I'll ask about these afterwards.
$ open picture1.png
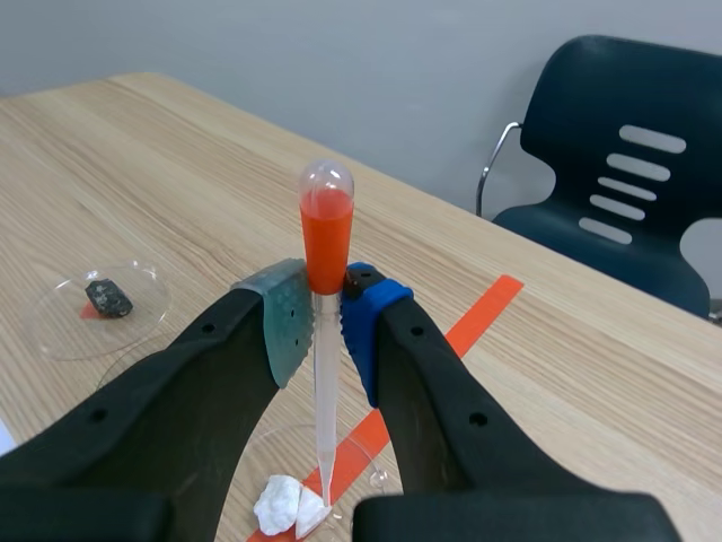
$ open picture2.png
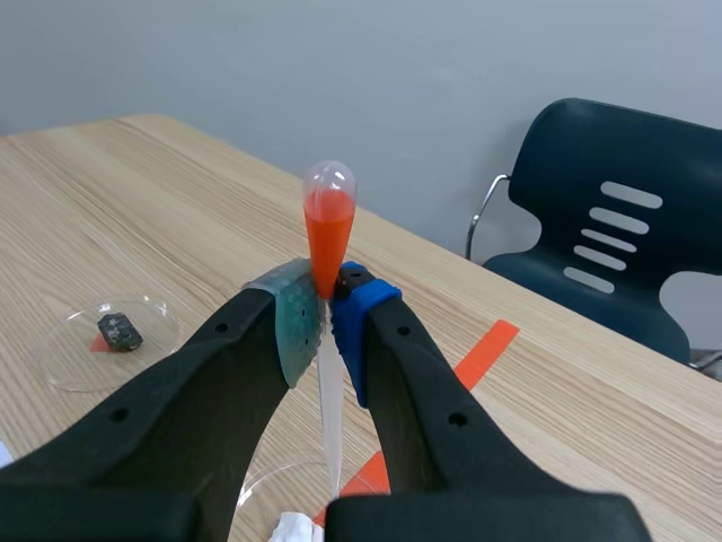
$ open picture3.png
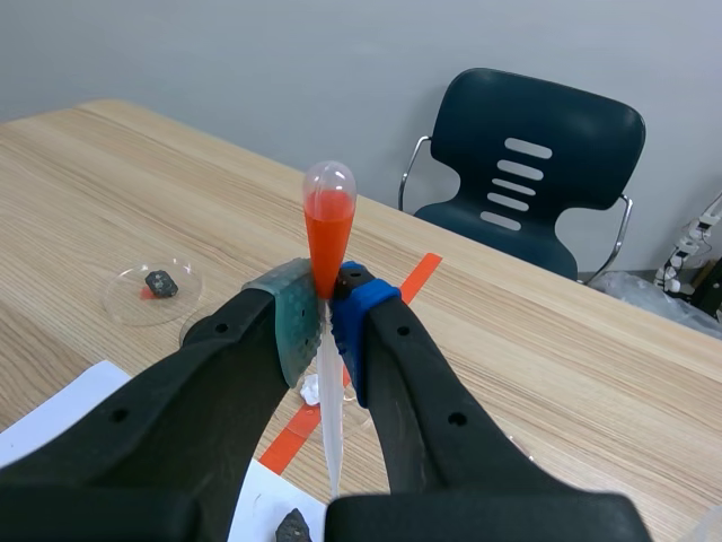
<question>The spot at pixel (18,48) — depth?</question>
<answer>930 mm</answer>
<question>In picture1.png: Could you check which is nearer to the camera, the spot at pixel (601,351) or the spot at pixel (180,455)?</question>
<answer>the spot at pixel (180,455)</answer>
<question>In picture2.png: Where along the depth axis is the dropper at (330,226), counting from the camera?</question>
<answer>86 mm</answer>
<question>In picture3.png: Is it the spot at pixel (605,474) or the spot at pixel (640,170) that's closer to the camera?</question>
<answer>the spot at pixel (605,474)</answer>
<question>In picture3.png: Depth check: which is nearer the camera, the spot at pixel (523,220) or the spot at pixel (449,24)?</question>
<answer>the spot at pixel (449,24)</answer>
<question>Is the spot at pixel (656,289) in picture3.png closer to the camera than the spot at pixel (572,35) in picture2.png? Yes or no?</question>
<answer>no</answer>
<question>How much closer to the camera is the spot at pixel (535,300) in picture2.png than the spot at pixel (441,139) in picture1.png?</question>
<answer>573 mm</answer>
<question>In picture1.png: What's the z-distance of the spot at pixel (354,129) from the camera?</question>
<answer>1014 mm</answer>
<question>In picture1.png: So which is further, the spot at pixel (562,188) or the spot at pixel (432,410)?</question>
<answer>the spot at pixel (562,188)</answer>
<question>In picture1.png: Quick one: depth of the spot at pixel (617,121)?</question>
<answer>778 mm</answer>
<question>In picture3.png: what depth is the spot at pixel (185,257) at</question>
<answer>485 mm</answer>
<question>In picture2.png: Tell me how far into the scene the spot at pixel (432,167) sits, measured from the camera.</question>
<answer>1003 mm</answer>
